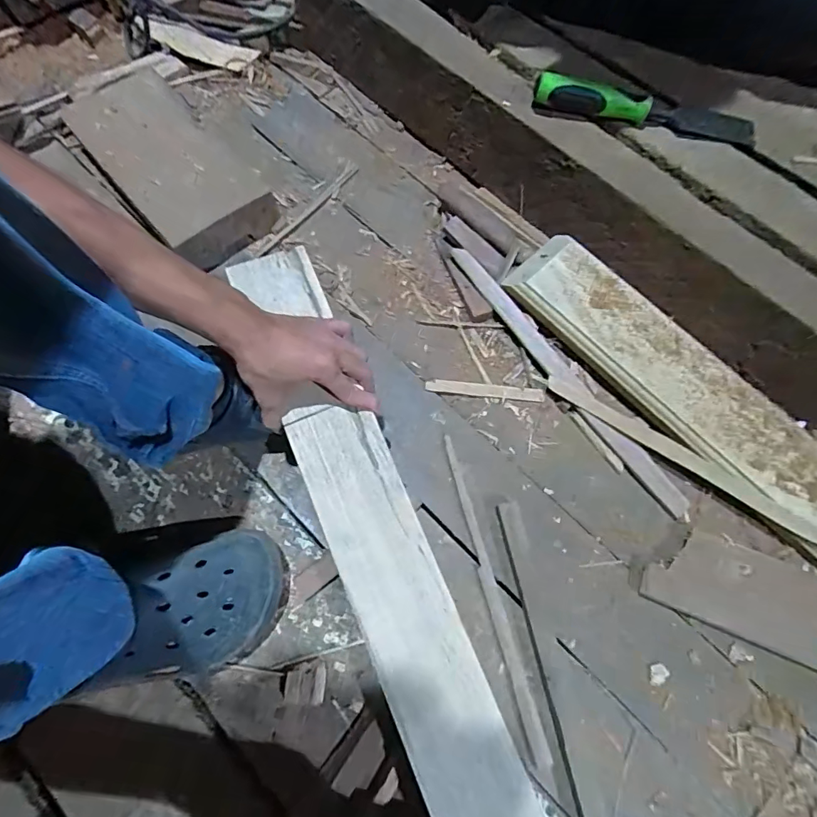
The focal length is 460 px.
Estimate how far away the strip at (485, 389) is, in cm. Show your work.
Opposite edges: (424, 385), (544, 396)
Real span ≈ 14.4 cm
Span in the image = √((544 − 424)² + (396 − 385)²) = 121 px
Depth = focal length × real span / span in the image = 460 × 14.4 / 121 = 54.7 cm
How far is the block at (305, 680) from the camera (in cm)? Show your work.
Opposite edges: (314, 660), (314, 706)
Real span ≈ 4.4 cm
Span in the image = 706 − 660 = 46 px
Depth = focal length × real span / span in the image = 460 × 4.4 / 46 = 44.0 cm
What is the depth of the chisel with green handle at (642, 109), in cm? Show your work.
Opposite edges: (532, 89), (755, 143)
Real span ≈ 25.7 cm
Span in the image = √((755 − 532)² + (143 − 89)²) = 229 px
Depth = focal length × real span / span in the image = 460 × 25.7 / 229 = 51.6 cm
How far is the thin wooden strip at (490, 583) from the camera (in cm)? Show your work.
Opposite edges: (445, 442), (547, 774)
Real span ≈ 35.9 cm
Span in the image = √((547 − 445)² + (774 − 442)²) = 347 px
Depth = focal length × real span / span in the image = 460 × 35.9 / 347 = 47.6 cm
